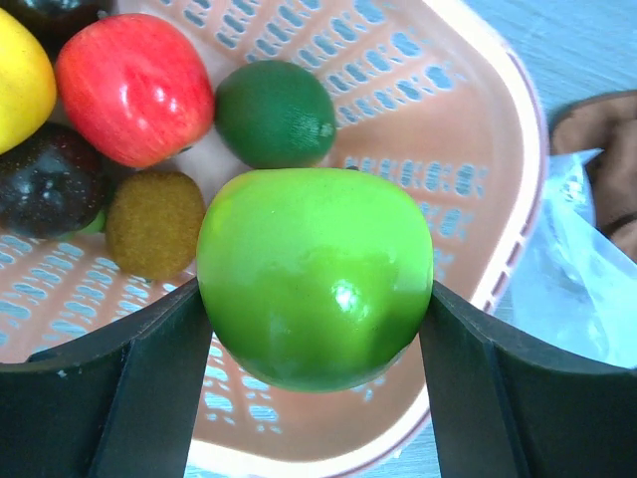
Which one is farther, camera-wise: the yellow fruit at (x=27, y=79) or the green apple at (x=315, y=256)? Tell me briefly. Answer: Farther: the yellow fruit
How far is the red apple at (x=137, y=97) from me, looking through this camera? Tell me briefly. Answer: The depth is 19.2 cm.
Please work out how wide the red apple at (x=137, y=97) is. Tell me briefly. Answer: My estimate is 7.4 cm.
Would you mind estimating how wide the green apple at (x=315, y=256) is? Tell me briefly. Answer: It measures about 6.7 cm.
